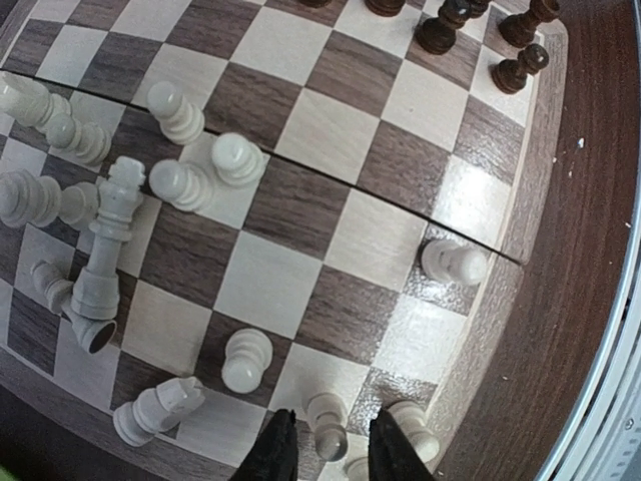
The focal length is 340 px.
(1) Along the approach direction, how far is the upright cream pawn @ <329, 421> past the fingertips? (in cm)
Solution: 1.0 centimeters.
